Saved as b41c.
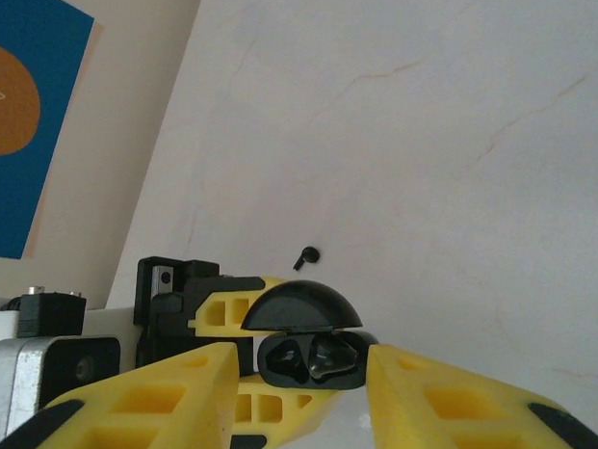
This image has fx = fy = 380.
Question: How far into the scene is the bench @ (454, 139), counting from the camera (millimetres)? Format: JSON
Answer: {"estimate_mm": 292}

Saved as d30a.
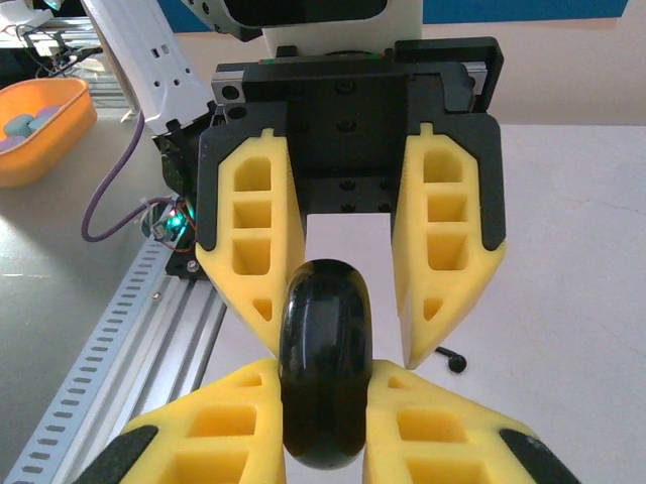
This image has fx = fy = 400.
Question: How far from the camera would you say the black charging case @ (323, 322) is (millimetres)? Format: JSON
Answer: {"estimate_mm": 79}

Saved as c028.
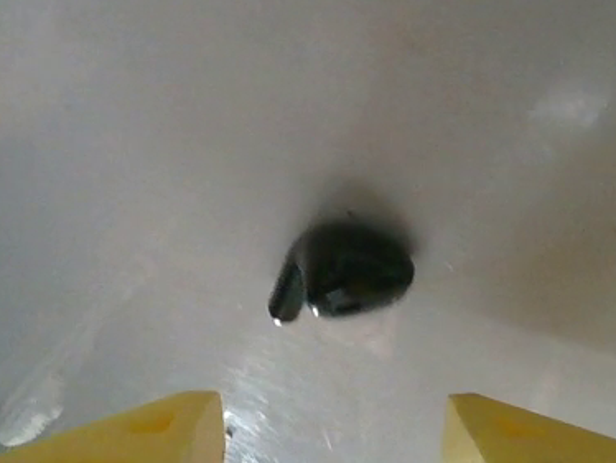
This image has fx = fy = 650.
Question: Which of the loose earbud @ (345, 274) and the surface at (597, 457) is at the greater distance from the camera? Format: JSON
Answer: {"estimate": "loose earbud @ (345, 274)"}

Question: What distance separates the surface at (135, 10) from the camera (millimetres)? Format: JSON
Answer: {"estimate_mm": 89}

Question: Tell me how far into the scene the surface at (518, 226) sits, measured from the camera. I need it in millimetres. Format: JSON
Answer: {"estimate_mm": 85}

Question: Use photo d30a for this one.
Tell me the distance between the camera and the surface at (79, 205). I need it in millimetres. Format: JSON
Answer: {"estimate_mm": 560}

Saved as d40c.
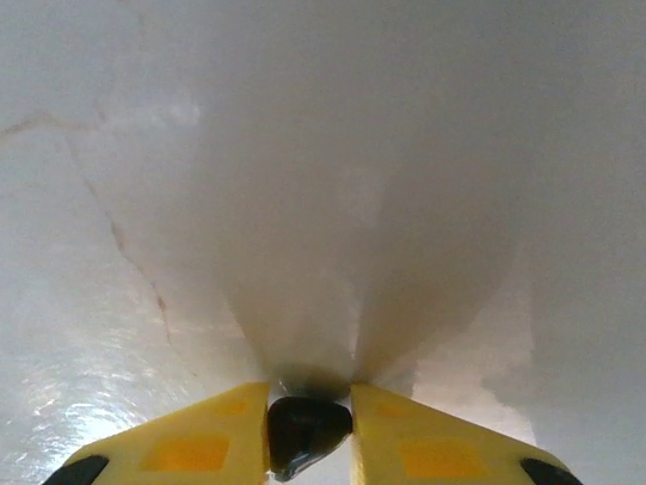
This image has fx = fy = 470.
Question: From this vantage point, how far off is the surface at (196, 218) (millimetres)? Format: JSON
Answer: {"estimate_mm": 63}

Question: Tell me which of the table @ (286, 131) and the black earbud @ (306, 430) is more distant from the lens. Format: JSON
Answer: {"estimate": "black earbud"}

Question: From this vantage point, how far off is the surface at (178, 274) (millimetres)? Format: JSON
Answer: {"estimate_mm": 72}

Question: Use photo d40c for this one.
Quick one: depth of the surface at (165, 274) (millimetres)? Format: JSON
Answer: {"estimate_mm": 73}

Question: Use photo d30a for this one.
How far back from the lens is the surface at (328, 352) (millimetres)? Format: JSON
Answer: {"estimate_mm": 76}

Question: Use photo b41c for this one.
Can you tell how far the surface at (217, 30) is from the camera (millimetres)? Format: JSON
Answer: {"estimate_mm": 591}

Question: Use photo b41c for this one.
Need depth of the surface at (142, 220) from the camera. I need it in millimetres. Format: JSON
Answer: {"estimate_mm": 626}

